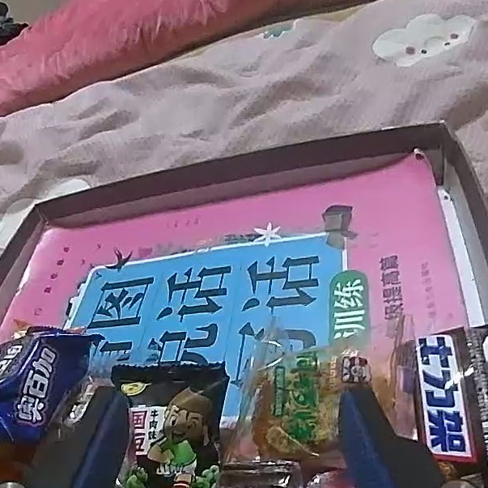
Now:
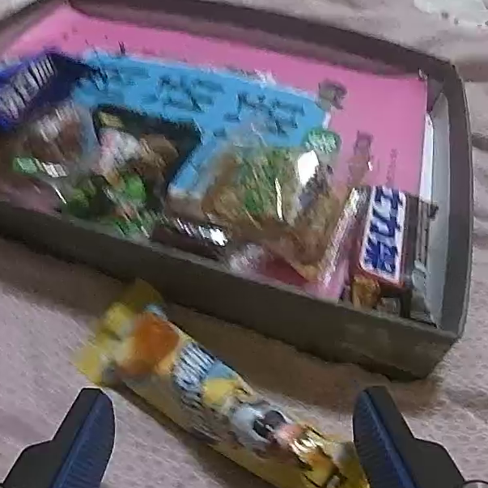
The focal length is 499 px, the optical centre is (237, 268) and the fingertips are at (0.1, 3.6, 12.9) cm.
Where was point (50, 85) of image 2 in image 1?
[59, 370]
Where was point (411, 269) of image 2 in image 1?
[481, 434]
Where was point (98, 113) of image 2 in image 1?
[118, 382]
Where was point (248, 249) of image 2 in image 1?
[314, 481]
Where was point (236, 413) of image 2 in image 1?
out of view
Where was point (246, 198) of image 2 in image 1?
[292, 428]
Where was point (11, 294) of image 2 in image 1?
out of view
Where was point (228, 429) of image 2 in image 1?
out of view
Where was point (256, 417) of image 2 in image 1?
out of view
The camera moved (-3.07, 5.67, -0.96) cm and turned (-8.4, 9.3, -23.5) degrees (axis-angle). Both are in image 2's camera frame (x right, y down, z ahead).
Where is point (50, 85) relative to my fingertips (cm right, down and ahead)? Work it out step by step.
Same point in image 1: (59, 370)
Lens distortion: too large to triangulate
Estimated depth ≈ 20.0 cm
Right of the camera ≈ -8.3 cm
Down from the camera ≈ -8.1 cm
Offset = (right, down, depth) - fingertips = (-8.3, -8.1, 20.0) - (0.1, 3.6, 12.9) = (-8.4, -11.7, 7.1) cm
Would closing now pinch that exact spot? no
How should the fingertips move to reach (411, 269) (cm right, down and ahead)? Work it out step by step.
Same point in image 1: (481, 434)
Lens distortion: too large to triangulate
Estimated depth ≈ 17.6 cm
Right of the camera ≈ 6.4 cm
Down from the camera ≈ 0.1 cm
Offset = (right, down, depth) - fingertips = (6.4, 0.1, 17.6) - (0.1, 3.6, 12.9) = (6.3, -3.5, 4.7) cm
Would closing now pinch that exact spot? no
